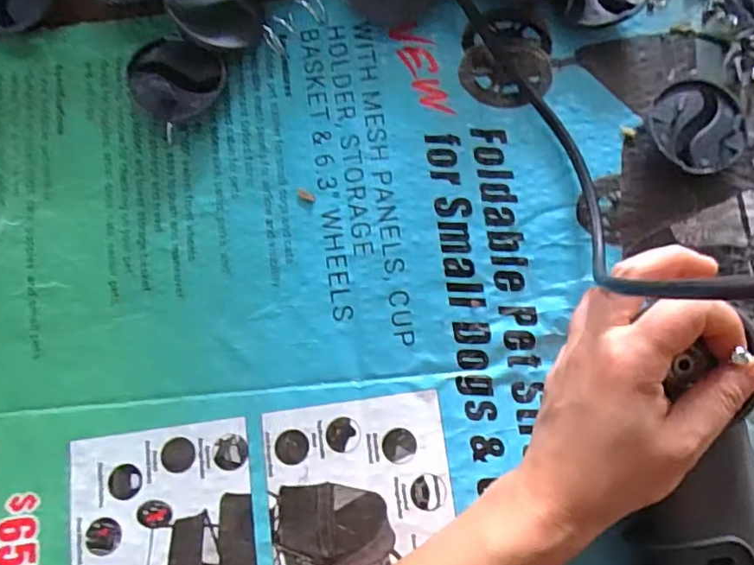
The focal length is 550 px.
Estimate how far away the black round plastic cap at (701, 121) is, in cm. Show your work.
Opposite edges: (643, 126), (745, 126)
Physical span ≈ 5.9 cm
Span in the image = 745 - 643 = 102 px
Depth = focal length · physical span / span in the image = 550 · 5.9 / 102 = 31.8 cm
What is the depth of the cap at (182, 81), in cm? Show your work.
Opposite edges: (126, 81), (226, 81)
Physical span ≈ 6.1 cm
Span in the image = 226 - 126 = 100 px
Depth = focal length · physical span / span in the image = 550 · 6.1 / 100 = 33.5 cm
